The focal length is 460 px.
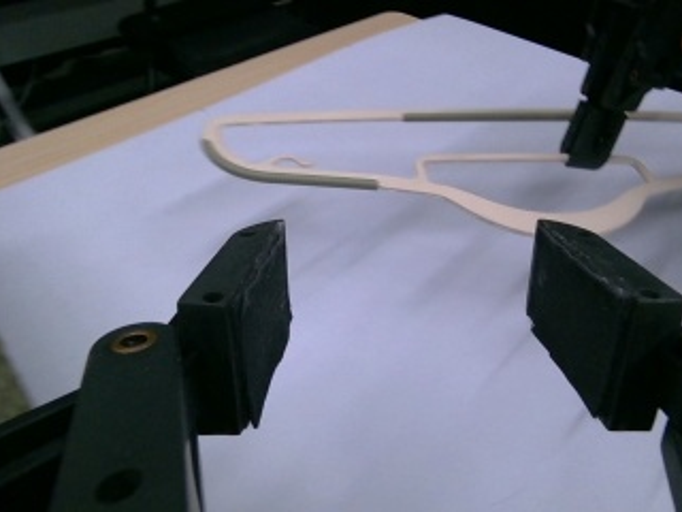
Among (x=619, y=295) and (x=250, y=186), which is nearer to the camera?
(x=619, y=295)

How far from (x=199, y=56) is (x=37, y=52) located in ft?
3.005

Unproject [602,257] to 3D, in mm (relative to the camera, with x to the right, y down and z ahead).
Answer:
(51, 0, 85)

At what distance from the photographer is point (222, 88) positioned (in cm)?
54.4

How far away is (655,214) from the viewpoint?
355mm

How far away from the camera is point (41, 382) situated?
267 mm

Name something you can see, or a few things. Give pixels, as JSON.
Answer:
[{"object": "hanger", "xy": [484, 210]}]

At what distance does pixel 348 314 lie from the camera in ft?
0.959

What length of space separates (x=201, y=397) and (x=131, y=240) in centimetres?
29.7

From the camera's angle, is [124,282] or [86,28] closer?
[124,282]

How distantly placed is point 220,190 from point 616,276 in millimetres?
343

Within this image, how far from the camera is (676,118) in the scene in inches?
18.02

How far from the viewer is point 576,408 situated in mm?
243

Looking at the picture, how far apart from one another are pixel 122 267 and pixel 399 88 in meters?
0.333

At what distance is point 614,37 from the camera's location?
240mm

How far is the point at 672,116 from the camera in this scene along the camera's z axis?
18.02 inches

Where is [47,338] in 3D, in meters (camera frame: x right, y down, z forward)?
(-0.174, 0.049, 0.288)
